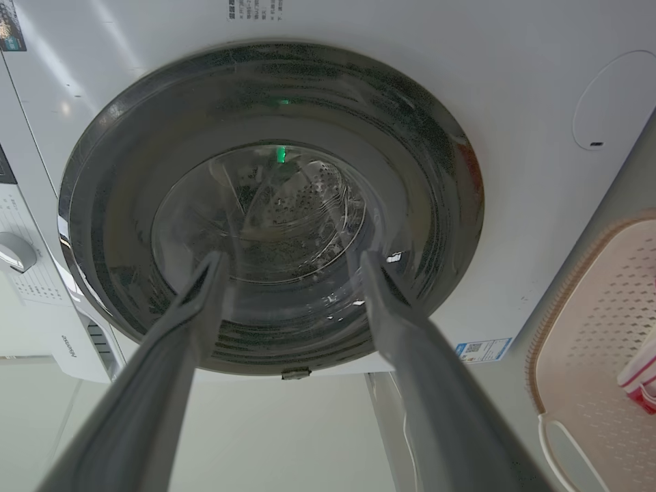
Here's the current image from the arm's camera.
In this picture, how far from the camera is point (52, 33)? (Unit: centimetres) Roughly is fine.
26 cm from the camera.
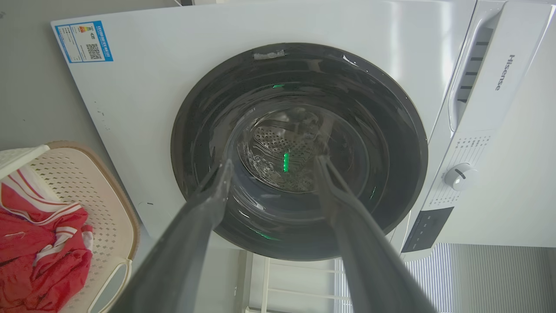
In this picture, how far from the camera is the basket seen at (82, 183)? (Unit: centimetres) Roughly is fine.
38 cm from the camera.
